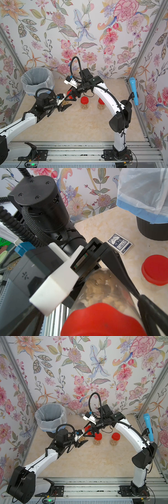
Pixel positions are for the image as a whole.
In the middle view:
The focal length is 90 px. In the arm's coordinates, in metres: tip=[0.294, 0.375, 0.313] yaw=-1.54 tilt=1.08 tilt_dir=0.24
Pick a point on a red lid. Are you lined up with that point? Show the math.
Red lid: pixel (103, 319)
Where the gripper would land if it went straight down: (92, 302)
Error right in the image ~ 0.019 m
Error up in the image ~ -0.012 m
Image right, in the arm's axes = (cos(yaw), sin(yaw)) = (cos(-1.54), sin(-1.54)) = (0.031, -1.000)
Image up, in the arm's axes = (-sin(yaw), cos(yaw)) = (1.000, 0.031)
Move = error right * image right + error up * image up = 0.019 * (0.031, -1.000) + (-0.012) * (1.000, 0.031) = (-0.011, -0.019) m
New position = tip + move = (0.294, 0.375) + (-0.011, -0.019) = (0.283, 0.356) m
Distance to move = sqrt((-0.011)**2 + (-0.019)**2) = 0.022 m
Lined up (within 0.02 m)? 0.022 >= 0.02, so no
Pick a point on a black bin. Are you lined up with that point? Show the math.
Black bin: pixel (161, 230)
Where the gripper would land if it went straight down: (92, 302)
Error right in the image ~ 0.178 m
Error up in the image ~ 0.227 m
Image right, in the arm's axes = (cos(yaw), sin(yaw)) = (cos(-1.54), sin(-1.54)) = (0.031, -1.000)
Image up, in the arm's axes = (-sin(yaw), cos(yaw)) = (1.000, 0.031)
Move = error right * image right + error up * image up = 0.178 * (0.031, -1.000) + 0.227 * (1.000, 0.031) = (0.233, -0.171) m
New position = tip + move = (0.294, 0.375) + (0.233, -0.171) = (0.527, 0.204) m
Distance to move = sqrt(0.233**2 + (-0.171)**2) = 0.289 m
Lined up (within 0.02 m)? 0.289 >= 0.02, so no
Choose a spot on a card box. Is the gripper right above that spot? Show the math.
Card box: pixel (120, 243)
Where the gripper would land if it went straight down: (92, 302)
Error right in the image ~ 0.031 m
Error up in the image ~ 0.250 m
Image right, in the arm's axes = (cos(yaw), sin(yaw)) = (cos(-1.54), sin(-1.54)) = (0.031, -1.000)
Image up, in the arm's axes = (-sin(yaw), cos(yaw)) = (1.000, 0.031)
Move = error right * image right + error up * image up = 0.031 * (0.031, -1.000) + 0.250 * (1.000, 0.031) = (0.251, -0.023) m
New position = tip + move = (0.294, 0.375) + (0.251, -0.023) = (0.545, 0.352) m
Distance to move = sqrt(0.251**2 + (-0.023)**2) = 0.252 m
Lined up (within 0.02 m)? 0.252 >= 0.02, so no
